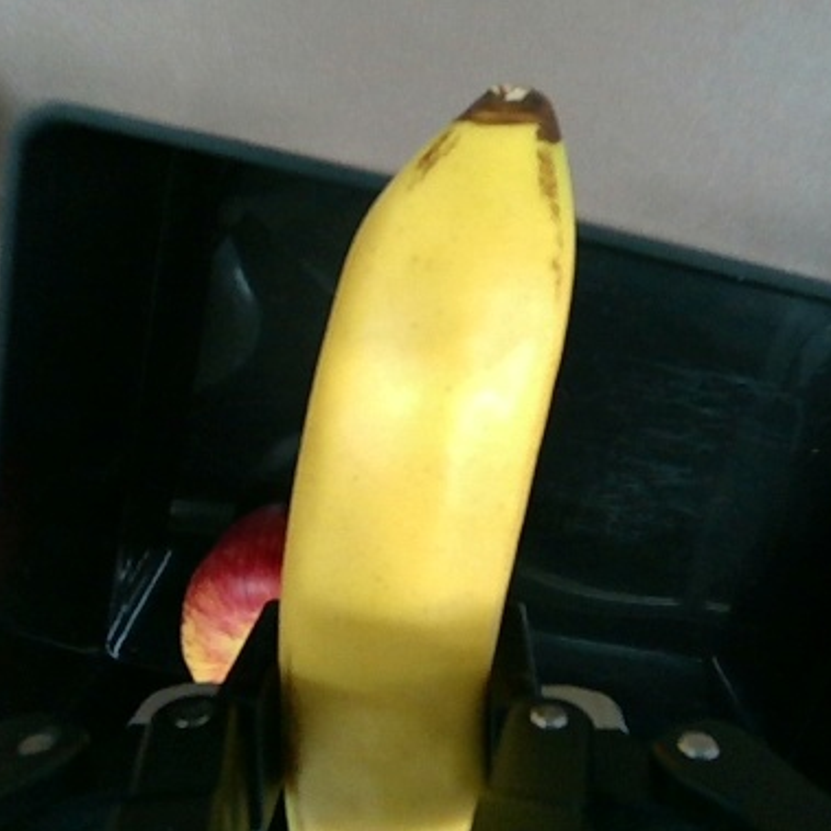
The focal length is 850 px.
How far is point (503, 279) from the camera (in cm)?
10.9
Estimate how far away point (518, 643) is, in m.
0.143
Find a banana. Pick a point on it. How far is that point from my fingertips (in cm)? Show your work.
Where the fingertips would meet: at (392, 679), depth: about 16.4 cm
Banana: at (450, 310), depth: about 10.9 cm
Forward = object depth - fingertip depth = 10.9 - 16.4 = -5.5 cm
Right of the fingertips: about 1.1 cm
Down from the fingertips: about -6.8 cm
Distance = sqrt(forward^2 + right^2 + down^2) = sqrt((-5.5)^2 + 1.1^2 + (-6.8)^2) = 8.8 cm
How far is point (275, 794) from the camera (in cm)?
13.7
